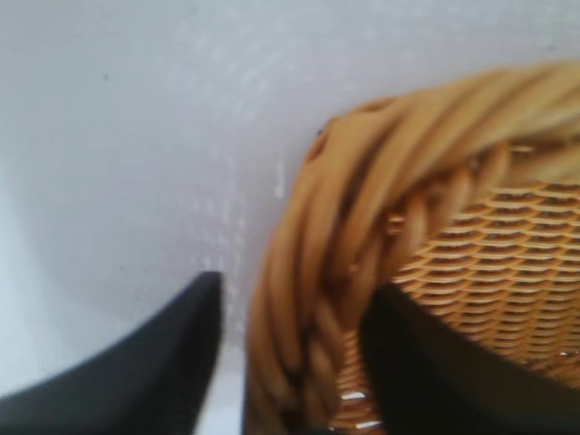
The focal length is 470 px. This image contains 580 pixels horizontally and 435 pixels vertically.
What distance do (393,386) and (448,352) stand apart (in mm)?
18

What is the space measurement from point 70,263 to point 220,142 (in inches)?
2.43

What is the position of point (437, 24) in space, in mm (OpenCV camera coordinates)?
(43, -55, 143)

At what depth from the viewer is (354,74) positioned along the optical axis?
14.6 cm

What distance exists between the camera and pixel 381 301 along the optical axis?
0.100 metres

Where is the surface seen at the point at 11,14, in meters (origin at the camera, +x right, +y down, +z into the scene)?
(-0.070, -0.047, 0.116)

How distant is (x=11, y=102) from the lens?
0.409ft

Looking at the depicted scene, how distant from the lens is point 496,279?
17.8 cm

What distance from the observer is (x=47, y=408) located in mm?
59

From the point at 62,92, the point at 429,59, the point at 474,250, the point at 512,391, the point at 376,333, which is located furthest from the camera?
the point at 474,250

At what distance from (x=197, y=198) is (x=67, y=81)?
0.049 meters

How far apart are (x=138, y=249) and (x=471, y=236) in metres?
0.114

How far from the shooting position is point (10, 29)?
11.7cm

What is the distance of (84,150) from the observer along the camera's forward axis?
0.135 metres

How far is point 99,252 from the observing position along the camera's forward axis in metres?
0.151

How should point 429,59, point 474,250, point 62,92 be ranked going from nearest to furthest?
point 62,92
point 429,59
point 474,250

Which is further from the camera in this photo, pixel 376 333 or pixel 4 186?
pixel 4 186

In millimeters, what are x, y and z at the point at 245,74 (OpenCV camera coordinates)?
(-15, -38, 137)

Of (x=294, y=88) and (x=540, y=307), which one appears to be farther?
(x=540, y=307)

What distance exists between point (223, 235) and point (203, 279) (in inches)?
1.83

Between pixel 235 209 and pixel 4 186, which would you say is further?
pixel 235 209

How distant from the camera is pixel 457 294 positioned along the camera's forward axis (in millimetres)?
176

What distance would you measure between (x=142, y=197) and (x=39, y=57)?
4.7 cm
